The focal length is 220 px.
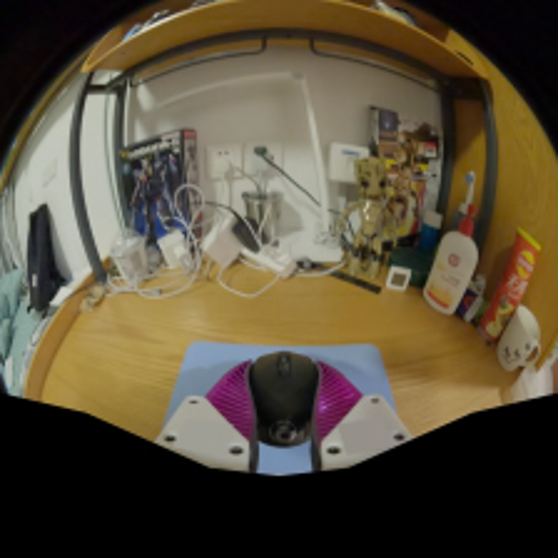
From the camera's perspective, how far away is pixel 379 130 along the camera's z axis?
1.131ft

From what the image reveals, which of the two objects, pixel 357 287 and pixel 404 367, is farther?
pixel 357 287

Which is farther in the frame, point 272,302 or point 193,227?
point 193,227

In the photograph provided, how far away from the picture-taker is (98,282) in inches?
14.70

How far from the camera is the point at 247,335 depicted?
301 mm

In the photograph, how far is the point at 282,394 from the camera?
0.345ft

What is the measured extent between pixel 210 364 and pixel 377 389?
0.692ft

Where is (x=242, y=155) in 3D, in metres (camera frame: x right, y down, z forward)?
(-0.086, -0.287, 0.449)

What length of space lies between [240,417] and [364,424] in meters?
0.055

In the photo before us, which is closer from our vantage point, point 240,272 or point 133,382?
point 133,382

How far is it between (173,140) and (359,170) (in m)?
0.396

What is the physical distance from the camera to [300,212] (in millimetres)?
529

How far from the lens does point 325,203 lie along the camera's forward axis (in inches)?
16.87

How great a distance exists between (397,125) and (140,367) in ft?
2.125

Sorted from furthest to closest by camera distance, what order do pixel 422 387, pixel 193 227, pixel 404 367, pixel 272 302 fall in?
pixel 193 227 → pixel 272 302 → pixel 404 367 → pixel 422 387

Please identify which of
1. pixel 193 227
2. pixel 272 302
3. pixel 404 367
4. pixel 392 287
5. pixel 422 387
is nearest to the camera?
pixel 422 387

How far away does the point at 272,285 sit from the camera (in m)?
0.398

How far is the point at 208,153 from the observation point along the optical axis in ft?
1.460

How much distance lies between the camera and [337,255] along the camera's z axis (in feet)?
1.484

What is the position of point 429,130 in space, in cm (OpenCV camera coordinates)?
(35.2, -34.5, 31.7)

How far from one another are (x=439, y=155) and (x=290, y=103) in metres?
0.379

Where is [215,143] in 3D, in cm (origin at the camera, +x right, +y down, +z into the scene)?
(-15.3, -32.2, 43.2)

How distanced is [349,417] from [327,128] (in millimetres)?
528
